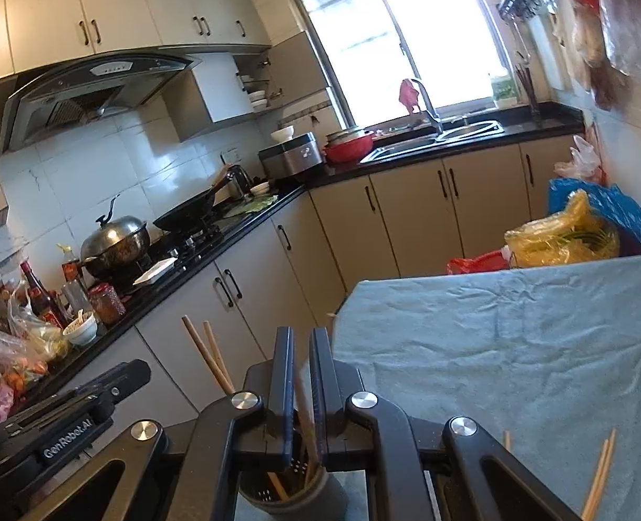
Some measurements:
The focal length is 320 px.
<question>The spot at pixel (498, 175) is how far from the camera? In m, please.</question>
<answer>1.232 metres</answer>
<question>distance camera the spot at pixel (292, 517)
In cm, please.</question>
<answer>21.4 centimetres</answer>
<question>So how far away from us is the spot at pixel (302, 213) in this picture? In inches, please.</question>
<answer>64.7 inches</answer>
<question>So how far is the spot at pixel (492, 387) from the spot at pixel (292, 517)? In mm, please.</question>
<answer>268 millimetres</answer>
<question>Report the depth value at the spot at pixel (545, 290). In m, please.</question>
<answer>0.428 metres</answer>
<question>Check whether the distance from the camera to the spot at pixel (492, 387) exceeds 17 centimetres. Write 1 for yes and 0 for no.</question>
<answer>1</answer>
